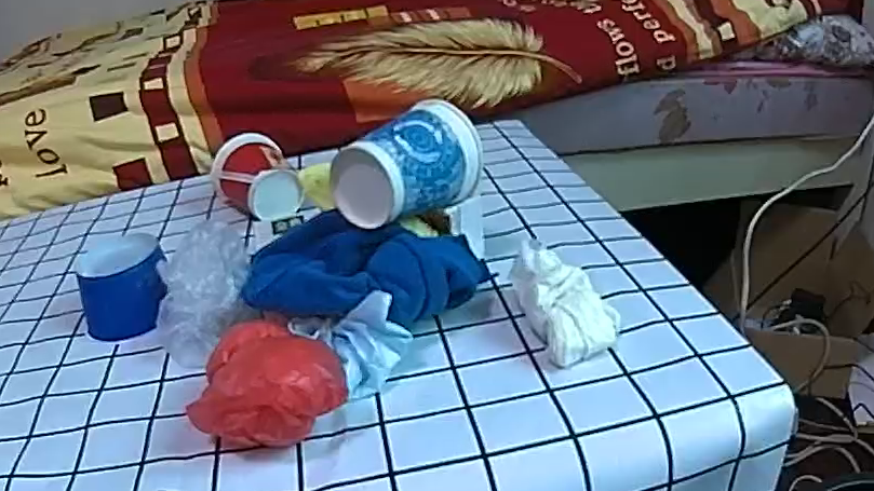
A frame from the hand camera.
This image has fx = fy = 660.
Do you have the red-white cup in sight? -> Yes
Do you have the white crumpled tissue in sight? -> Yes
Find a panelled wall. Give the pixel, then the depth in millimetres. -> I can't see the panelled wall here.
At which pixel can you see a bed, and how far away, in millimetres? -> column 388, row 63, 758 mm
